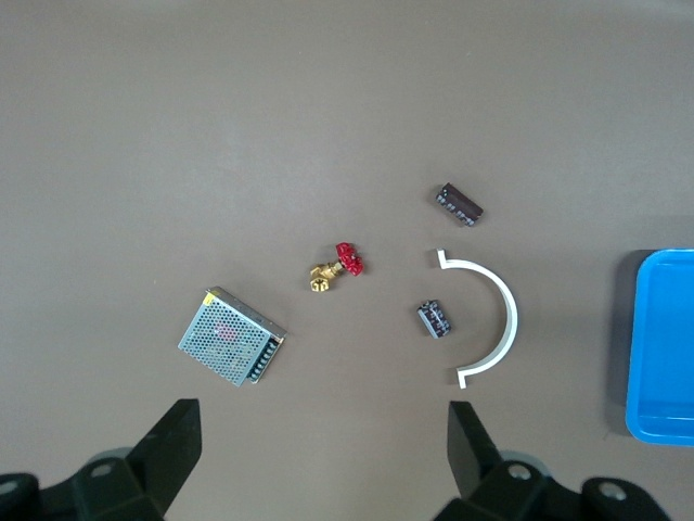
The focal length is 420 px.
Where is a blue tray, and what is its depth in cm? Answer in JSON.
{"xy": [662, 371], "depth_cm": 57.7}
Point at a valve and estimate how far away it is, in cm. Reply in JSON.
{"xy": [348, 261], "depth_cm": 56.3}
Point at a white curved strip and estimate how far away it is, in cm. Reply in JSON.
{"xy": [492, 358], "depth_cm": 58.1}
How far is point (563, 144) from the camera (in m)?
0.56
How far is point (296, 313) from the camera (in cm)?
62.5
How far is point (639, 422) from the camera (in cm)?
56.4
